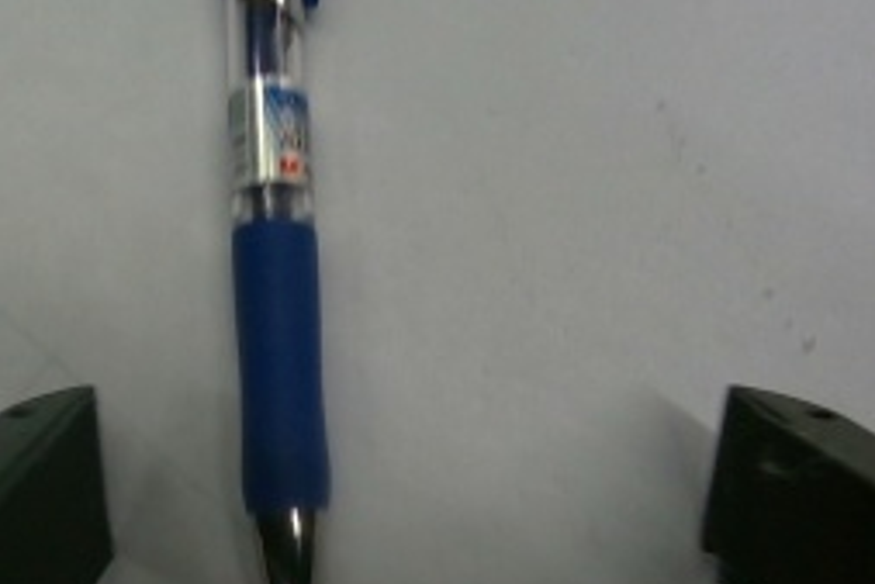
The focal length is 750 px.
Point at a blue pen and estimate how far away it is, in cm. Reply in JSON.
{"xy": [278, 326], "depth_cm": 10.0}
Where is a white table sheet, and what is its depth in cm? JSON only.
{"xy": [683, 177], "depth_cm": 11.1}
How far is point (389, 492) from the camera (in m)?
0.105
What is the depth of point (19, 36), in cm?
11.6
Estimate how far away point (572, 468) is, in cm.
10.5
